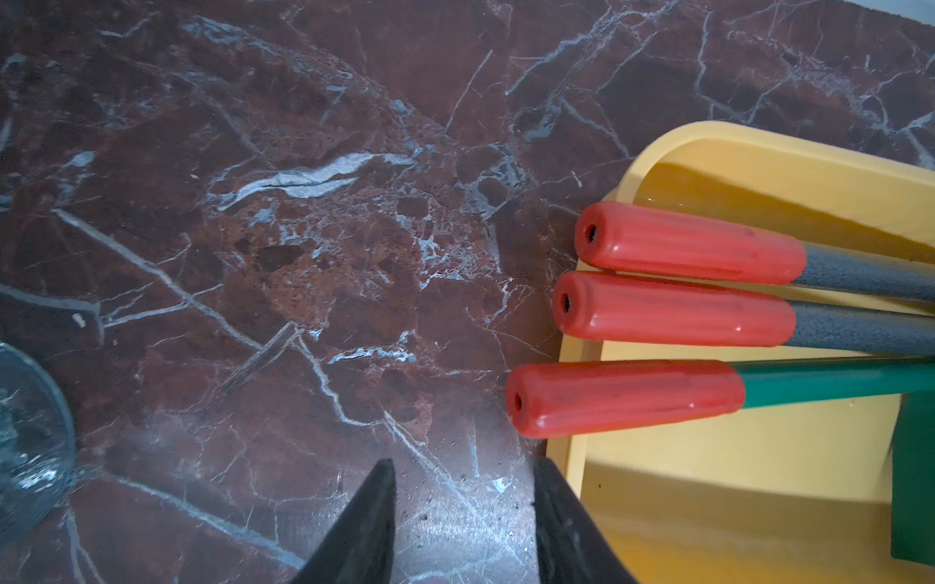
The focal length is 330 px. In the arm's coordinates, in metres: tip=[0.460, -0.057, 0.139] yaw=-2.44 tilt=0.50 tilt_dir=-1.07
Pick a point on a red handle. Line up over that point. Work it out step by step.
Red handle: at (563, 398)
Where the gripper would land: (444, 375)
Error right in the picture ≈ 0.037 m
Error up in the picture ≈ 0.014 m, ignoring height (the point only appears below the landing spot because of the viewpoint)
Picture right, in the arm's axes = (cos(yaw), sin(yaw)) = (cos(-2.44), sin(-2.44)) = (-0.764, -0.645)
Picture up, in the arm's axes = (-sin(yaw), cos(yaw)) = (0.645, -0.764)
Move = error right × picture right + error up × picture up = 0.037 × (-0.764, -0.645) + 0.014 × (0.645, -0.764) = (-0.019, -0.035) m
New position = tip + move = (0.460, -0.057) + (-0.019, -0.035) = (0.441, -0.092) m
Distance to move = √((-0.019)² + (-0.035)²) = 0.040 m
Lined up before moving (within 0.02 m)? 0.040 ≥ 0.02, so no
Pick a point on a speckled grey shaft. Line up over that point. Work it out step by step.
Speckled grey shaft: at (839, 268)
Where the gripper would land: (444, 375)
Error right in the picture ≈ 0.194 m
Error up in the picture ≈ 0.062 m
Picture right, in the arm's axes = (cos(yaw), sin(yaw)) = (cos(-2.44), sin(-2.44)) = (-0.764, -0.645)
Picture up, in the arm's axes = (-sin(yaw), cos(yaw)) = (0.645, -0.764)
Move = error right × picture right + error up × picture up = 0.194 × (-0.764, -0.645) + 0.062 × (0.645, -0.764) = (-0.108, -0.172) m
New position = tip + move = (0.460, -0.057) + (-0.108, -0.172) = (0.352, -0.229) m
Distance to move = √((-0.108)² + (-0.172)²) = 0.203 m
Lined up before moving (within 0.02 m)? 0.203 ≥ 0.02, so no
